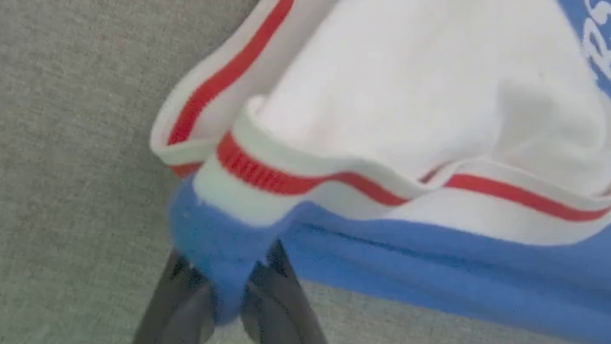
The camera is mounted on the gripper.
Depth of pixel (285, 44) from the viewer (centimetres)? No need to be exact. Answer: around 13 cm
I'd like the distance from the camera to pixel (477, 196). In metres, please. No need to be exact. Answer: around 0.15 m
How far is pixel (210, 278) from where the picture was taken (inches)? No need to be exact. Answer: around 3 in
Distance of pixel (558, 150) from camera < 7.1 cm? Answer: no
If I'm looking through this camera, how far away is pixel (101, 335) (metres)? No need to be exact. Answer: around 0.11 m
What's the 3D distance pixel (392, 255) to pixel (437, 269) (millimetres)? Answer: around 20 mm
